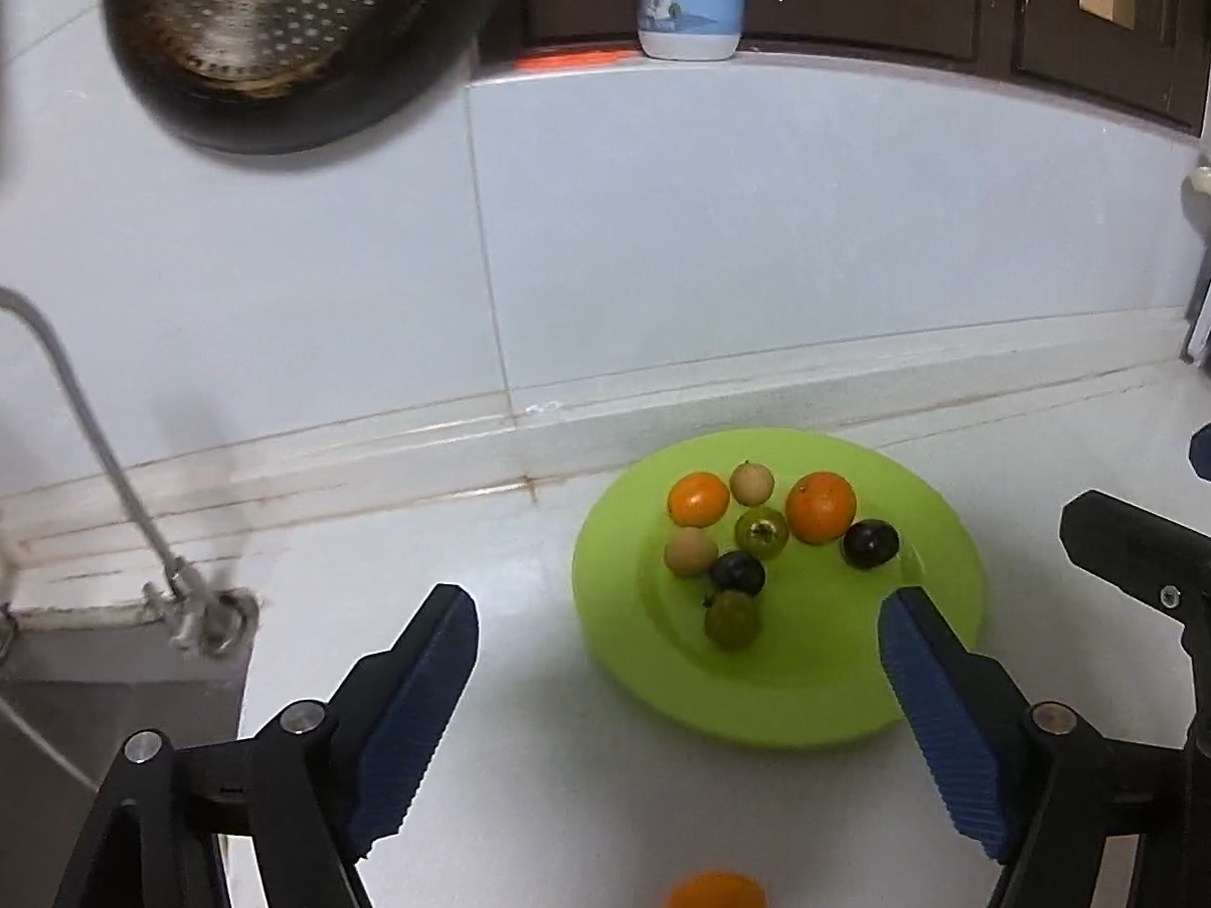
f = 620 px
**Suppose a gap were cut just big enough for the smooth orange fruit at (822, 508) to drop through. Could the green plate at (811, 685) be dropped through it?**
no

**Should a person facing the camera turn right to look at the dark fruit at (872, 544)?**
no

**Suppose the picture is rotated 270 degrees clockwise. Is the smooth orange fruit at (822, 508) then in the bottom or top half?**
top

